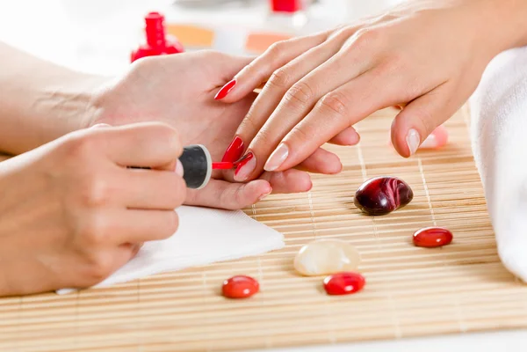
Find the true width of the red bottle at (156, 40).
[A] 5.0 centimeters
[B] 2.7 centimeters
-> [B]
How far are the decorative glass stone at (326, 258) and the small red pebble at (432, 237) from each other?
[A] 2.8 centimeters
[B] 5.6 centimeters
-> [B]
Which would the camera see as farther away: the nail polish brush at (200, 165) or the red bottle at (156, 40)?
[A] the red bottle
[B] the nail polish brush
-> [A]
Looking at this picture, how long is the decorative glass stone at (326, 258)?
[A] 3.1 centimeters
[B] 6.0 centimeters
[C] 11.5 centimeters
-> [A]
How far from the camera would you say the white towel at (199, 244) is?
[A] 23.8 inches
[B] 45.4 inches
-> [A]
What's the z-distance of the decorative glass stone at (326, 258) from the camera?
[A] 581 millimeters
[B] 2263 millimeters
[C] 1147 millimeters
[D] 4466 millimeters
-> [A]
